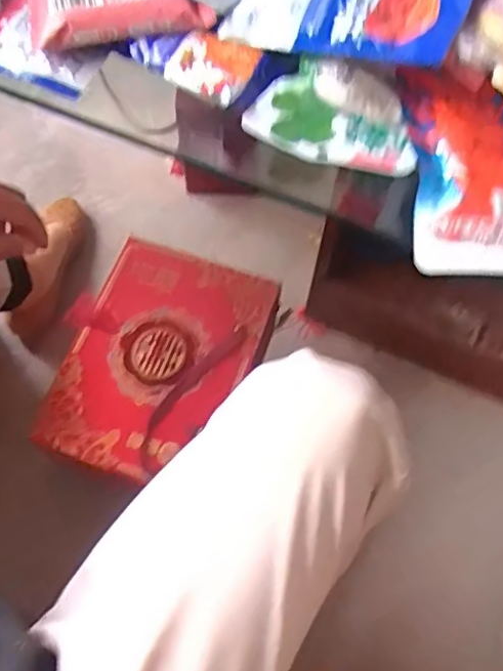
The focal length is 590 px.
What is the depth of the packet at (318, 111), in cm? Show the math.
Opposite edges: (241, 124), (416, 156)
Real size ≈ 12.2 cm
Size in pixels = √((416 - 241)² + (156 - 124)²) = 178 px
Depth = focal length · real size / size in pixels = 590 · 12.2 / 178 = 40.4 cm
